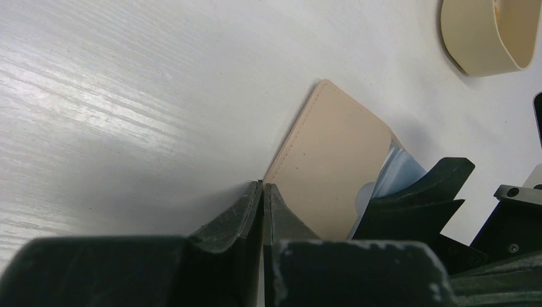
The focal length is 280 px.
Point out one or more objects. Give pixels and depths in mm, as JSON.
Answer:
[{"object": "light blue credit card", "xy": [401, 167], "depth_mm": 194}, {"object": "white table", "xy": [128, 96], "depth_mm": 119}, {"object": "beige-tan card holder", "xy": [333, 153], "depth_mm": 181}]

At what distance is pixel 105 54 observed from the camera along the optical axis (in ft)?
0.374

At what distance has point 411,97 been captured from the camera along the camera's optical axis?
0.232 metres

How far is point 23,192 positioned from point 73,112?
0.034 metres

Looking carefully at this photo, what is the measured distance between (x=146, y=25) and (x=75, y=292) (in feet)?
0.403

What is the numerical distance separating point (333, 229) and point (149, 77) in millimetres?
136

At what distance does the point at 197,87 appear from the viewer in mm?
135

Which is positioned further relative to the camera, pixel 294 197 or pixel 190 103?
pixel 294 197

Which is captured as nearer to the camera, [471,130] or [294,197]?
[294,197]

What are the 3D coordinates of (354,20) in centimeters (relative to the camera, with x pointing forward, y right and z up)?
(19.3, 5.6, 9.5)

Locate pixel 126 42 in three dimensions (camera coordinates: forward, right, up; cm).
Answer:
(11.8, -6.4, 4.9)

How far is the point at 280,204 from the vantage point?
0.361ft

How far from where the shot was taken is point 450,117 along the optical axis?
10.58 inches

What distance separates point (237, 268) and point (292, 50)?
137mm

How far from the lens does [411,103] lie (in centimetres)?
23.3

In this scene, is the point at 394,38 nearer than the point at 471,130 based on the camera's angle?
Yes

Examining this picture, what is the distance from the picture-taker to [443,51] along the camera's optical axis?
0.853ft

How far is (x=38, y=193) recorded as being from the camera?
0.340 feet
